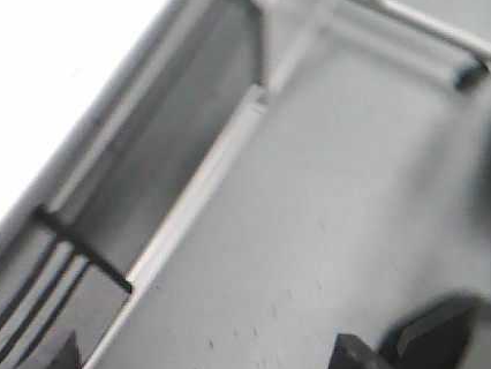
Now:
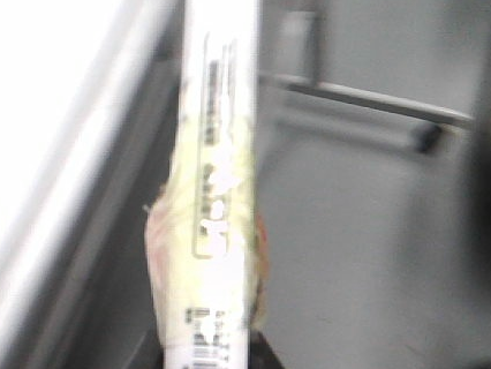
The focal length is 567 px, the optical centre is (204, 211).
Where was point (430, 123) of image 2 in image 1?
[474, 62]
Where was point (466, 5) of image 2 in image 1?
out of view
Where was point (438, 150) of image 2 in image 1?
[474, 90]
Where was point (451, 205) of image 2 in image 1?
[471, 145]
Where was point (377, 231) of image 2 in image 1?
[394, 155]
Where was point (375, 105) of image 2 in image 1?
[425, 30]
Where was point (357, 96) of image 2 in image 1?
[410, 17]
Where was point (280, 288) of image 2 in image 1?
[289, 189]
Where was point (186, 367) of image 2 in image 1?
moved
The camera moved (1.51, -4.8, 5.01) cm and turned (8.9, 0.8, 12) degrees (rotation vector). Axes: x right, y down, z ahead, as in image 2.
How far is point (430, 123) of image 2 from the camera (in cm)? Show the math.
Match in image 1: (474, 62)
Lens distortion: small
With the camera's turn undone = (474, 62) rotated by (-8.9, -0.8, -12) degrees = (429, 104)
Shift in y = 104 - 123 = -19 px
Pixels from centre = 104 - 211 = -107 px
Depth = (focal length * move down - pixels from centre * move ahead) / shift = (567 * (-4.8) - (-107) * 5.01) / (-19) = (-2721.6 - (-536.07)) / (-19) = -2185.53 / (-19) = 115.0 cm
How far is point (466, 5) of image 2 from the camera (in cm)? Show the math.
Match in image 1: out of view, so can't triangulate
Estimated depth ≈ 129.7 cm
